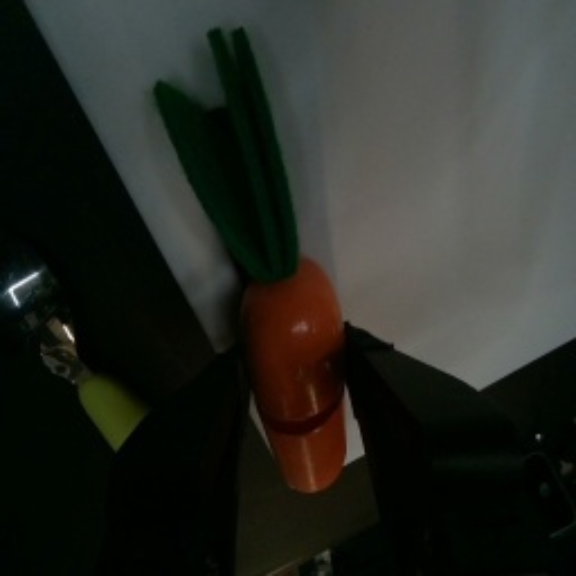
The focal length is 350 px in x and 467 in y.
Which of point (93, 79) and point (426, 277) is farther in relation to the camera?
point (426, 277)

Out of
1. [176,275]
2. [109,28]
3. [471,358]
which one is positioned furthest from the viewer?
[471,358]

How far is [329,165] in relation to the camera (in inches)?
4.58

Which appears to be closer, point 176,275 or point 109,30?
point 109,30

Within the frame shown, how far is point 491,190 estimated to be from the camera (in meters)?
0.134

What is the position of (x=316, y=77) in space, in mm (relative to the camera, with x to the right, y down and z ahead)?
(8, -47, 102)

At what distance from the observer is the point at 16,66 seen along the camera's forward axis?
0.086 metres

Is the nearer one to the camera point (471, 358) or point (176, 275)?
point (176, 275)

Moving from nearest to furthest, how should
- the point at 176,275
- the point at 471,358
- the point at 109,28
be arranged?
the point at 109,28 → the point at 176,275 → the point at 471,358

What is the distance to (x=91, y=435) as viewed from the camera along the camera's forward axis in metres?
0.153

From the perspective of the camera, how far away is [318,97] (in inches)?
4.14

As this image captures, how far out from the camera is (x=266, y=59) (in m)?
0.097

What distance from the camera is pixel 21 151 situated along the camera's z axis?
3.76 inches

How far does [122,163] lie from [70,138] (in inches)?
0.53

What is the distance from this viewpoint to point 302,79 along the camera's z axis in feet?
0.333

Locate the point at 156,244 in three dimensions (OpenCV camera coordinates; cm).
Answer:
(-4.4, -1.2, 11.7)

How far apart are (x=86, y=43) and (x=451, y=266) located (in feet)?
0.460

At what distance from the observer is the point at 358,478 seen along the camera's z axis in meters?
0.223

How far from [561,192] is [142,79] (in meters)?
0.157

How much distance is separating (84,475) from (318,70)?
16.8cm

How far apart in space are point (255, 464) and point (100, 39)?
0.525 feet

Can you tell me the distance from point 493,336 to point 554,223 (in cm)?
5.0

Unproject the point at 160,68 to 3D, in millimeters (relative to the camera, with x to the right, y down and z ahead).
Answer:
(-34, -44, 93)
